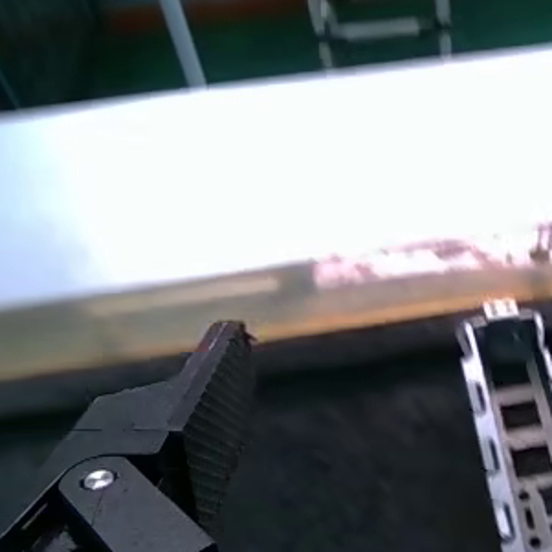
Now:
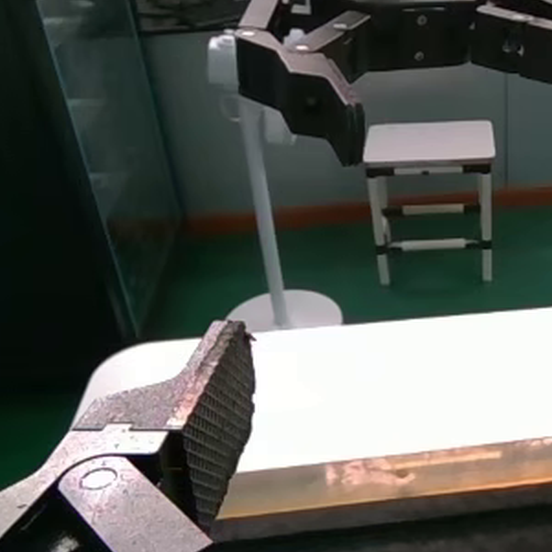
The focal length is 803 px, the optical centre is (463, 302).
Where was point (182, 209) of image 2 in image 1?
[94, 4]
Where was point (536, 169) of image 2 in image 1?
out of view
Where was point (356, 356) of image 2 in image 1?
[122, 145]
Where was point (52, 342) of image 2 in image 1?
out of view
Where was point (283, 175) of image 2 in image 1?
out of view
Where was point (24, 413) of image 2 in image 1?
out of view
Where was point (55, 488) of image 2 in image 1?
on the gripper
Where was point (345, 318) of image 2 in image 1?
hidden
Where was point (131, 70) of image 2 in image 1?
out of view
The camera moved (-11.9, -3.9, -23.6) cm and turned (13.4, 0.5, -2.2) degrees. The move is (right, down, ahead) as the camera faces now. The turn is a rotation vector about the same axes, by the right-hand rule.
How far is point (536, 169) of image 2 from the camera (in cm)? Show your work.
Same point in image 1: out of view, so can't triangulate
Depth ≈ 271.8 cm
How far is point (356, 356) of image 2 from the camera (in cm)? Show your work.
Same point in image 1: (122, 145)
Lens distortion: small
Without the rotation = (122, 145) rotated by (-13.4, -0.5, 2.2) degrees = (123, 322)
Disparity in x = 123 - 356 = -233 px
Pixels from centre = 123 - 463 = -340 px
Depth = (focal length × move right - pixels from centre × move ahead) / disparity = (803 × (-11.9) - (-340) × (-23.6)) / (-233) = (-9555.7 - 8024) / (-233) = -17579.7 / (-233) = 75.4 cm
